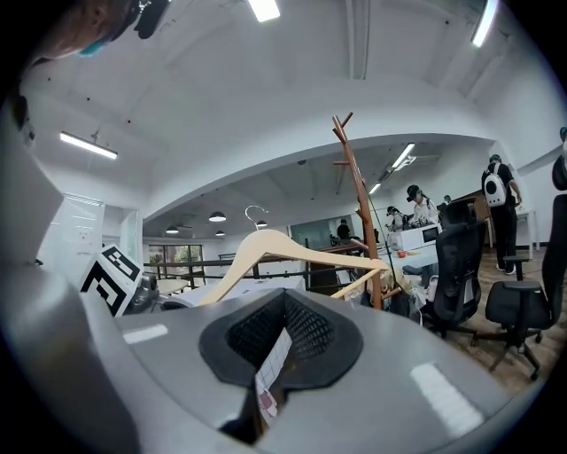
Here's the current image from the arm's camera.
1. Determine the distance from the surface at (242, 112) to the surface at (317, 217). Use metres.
roughly 4.833m
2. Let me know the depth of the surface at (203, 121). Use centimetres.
roughly 193.0cm
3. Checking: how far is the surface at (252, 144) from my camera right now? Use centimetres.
roughly 164.0cm
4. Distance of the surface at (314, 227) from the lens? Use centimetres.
roughly 607.6cm
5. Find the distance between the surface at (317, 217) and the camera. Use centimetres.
roughly 580.6cm
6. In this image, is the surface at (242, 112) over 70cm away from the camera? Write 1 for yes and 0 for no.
1
